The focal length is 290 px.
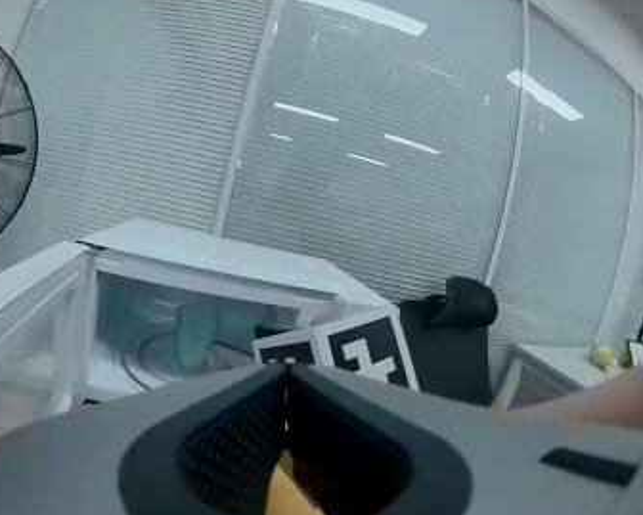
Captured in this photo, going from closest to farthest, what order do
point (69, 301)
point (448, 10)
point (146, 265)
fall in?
point (69, 301) → point (146, 265) → point (448, 10)

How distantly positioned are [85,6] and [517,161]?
1.914 meters

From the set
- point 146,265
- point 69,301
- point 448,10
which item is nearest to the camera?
point 69,301

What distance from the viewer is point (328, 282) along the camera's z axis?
46.3cm

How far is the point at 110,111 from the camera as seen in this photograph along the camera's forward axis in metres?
0.777

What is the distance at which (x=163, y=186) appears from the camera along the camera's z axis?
872 millimetres

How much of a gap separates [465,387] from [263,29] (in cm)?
149.2

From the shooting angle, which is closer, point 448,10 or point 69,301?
point 69,301

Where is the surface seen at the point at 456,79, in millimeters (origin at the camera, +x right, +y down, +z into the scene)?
(563, -696, 999)

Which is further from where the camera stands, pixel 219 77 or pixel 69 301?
pixel 219 77

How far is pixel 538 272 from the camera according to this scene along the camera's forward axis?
4.097 feet

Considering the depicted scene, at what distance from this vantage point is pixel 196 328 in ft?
1.429

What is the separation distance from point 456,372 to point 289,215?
811mm

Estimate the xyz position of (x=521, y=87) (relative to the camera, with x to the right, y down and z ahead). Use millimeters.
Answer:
(931, -736, 1063)

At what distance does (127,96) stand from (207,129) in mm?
333

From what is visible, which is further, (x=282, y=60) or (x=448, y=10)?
(x=448, y=10)

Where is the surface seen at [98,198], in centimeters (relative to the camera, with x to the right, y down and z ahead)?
(-78.7, -19.9, 82.8)

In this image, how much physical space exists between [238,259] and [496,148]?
3.855 ft

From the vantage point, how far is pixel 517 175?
1.128 metres

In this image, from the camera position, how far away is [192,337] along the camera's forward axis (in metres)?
0.435

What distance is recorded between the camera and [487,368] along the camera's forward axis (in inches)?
42.73

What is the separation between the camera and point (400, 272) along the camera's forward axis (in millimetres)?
1092

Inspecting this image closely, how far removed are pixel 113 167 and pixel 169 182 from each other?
0.724ft
